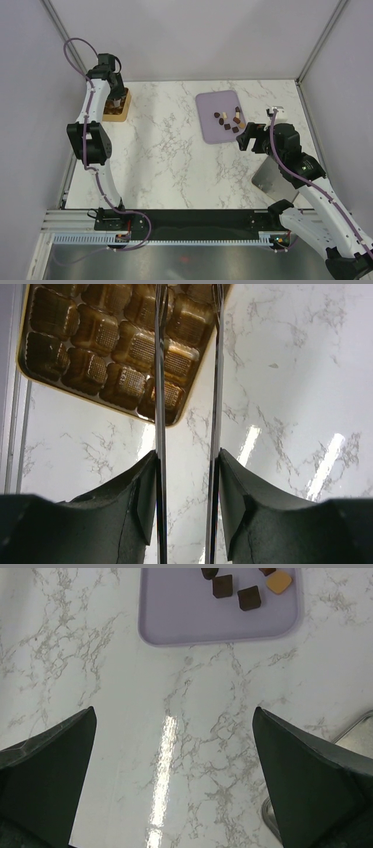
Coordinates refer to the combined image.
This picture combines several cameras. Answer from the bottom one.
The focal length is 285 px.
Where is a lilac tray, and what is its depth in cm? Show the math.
Position in the image: (178, 611)
Edge pixels: (141, 574), (300, 574)
Span in the image = 300 - 141 = 159 px
Real span ≈ 22.9 cm
Distance from the camera = focal length × real span / span in the image = 285 × 22.9 / 159 = 41.0 cm
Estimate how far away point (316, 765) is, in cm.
8.2
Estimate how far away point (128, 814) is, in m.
0.380
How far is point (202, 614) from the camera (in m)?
0.400
